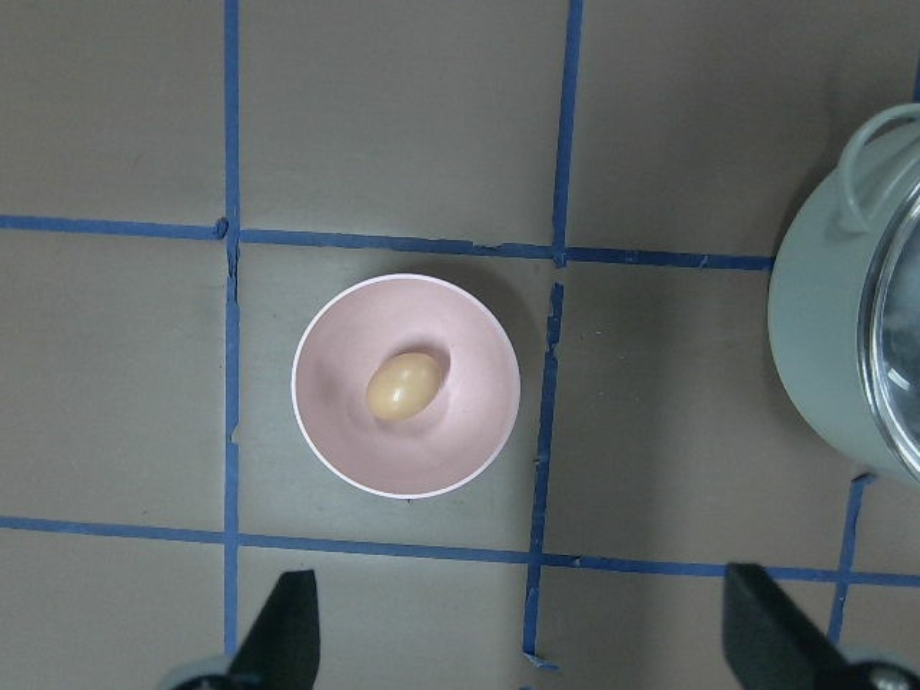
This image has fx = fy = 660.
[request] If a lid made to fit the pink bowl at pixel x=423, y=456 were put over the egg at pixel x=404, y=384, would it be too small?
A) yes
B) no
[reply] B
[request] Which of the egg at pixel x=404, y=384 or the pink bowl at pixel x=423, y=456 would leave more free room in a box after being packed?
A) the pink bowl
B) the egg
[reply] B
